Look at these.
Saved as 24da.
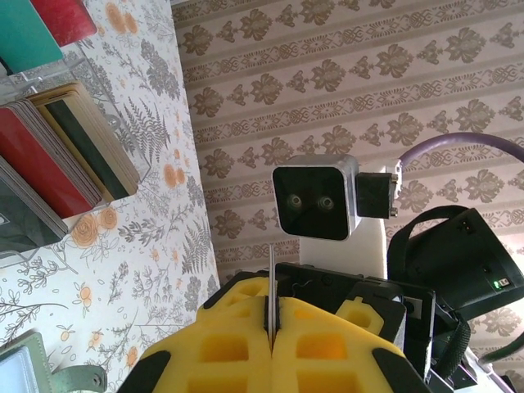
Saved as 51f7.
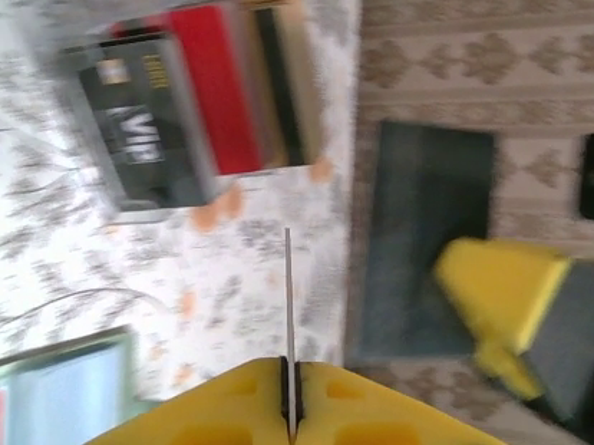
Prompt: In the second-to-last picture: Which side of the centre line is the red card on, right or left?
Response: left

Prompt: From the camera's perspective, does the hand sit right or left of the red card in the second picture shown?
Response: right

